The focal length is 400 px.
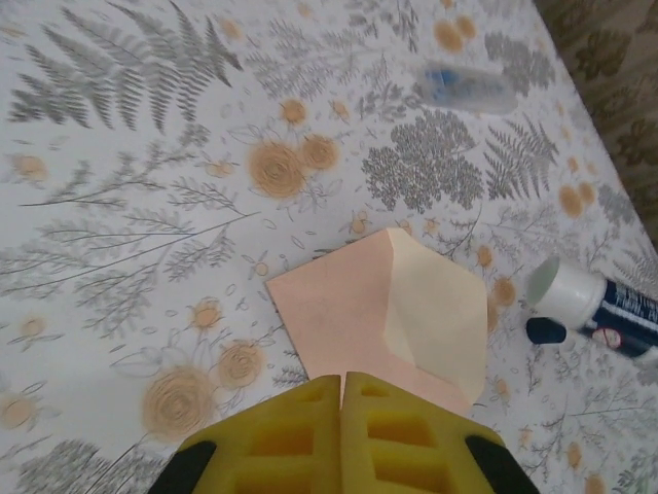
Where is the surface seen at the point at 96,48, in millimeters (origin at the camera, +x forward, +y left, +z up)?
(265, 158, 133)

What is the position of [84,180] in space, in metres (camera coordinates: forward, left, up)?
(0.242, 0.151, 0.041)

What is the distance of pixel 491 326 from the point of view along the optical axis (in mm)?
365

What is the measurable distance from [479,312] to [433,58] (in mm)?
269

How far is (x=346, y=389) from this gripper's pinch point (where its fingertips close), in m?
0.013

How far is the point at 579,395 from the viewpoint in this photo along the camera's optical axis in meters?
0.395

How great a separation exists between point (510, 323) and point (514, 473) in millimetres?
354

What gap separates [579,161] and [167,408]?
53.4 centimetres

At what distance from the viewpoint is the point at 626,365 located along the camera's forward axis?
44.2cm

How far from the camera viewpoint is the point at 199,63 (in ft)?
0.975

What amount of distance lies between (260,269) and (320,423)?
0.215 m

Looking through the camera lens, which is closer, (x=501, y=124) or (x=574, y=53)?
(x=501, y=124)

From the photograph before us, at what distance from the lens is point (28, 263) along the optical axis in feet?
0.717

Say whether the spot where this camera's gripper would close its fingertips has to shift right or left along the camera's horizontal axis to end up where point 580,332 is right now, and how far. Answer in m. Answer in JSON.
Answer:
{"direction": "right", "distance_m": 0.095}

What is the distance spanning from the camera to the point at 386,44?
0.395m

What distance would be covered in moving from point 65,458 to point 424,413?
0.219 meters

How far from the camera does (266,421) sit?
71 millimetres

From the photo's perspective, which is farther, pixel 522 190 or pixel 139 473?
pixel 522 190

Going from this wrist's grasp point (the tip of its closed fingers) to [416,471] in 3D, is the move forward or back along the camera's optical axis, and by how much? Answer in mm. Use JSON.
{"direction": "back", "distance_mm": 36}

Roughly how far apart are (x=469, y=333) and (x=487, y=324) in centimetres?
1.8

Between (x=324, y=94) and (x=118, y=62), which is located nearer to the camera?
(x=118, y=62)

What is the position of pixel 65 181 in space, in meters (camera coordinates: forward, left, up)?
(0.237, 0.160, 0.039)

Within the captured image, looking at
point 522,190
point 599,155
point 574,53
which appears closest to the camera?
point 522,190

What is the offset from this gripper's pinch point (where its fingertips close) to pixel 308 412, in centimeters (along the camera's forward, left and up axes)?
(-2.1, 0.6, 0.4)

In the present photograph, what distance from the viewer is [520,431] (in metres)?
0.349

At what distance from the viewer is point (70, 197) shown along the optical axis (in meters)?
0.236

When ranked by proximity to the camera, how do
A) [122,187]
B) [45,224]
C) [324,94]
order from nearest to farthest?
1. [45,224]
2. [122,187]
3. [324,94]
